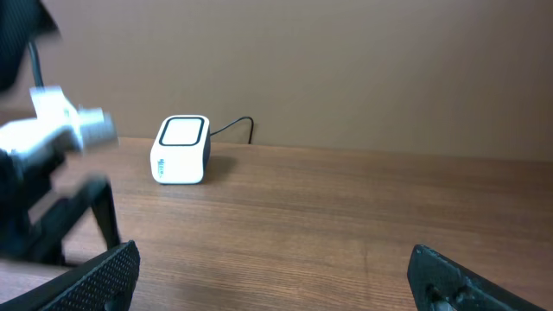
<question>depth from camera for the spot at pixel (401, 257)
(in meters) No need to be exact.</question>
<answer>Its depth is about 0.34 m.</answer>
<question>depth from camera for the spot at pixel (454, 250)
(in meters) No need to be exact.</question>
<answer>Its depth is about 0.35 m.</answer>
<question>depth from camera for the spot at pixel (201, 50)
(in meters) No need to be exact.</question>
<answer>Its depth is about 0.57 m.</answer>
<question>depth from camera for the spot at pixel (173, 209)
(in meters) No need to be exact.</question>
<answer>Its depth is about 0.42 m.</answer>
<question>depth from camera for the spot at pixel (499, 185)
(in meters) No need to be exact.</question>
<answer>Its depth is about 0.49 m.</answer>
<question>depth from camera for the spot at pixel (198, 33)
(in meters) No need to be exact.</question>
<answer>Its depth is about 0.56 m.</answer>
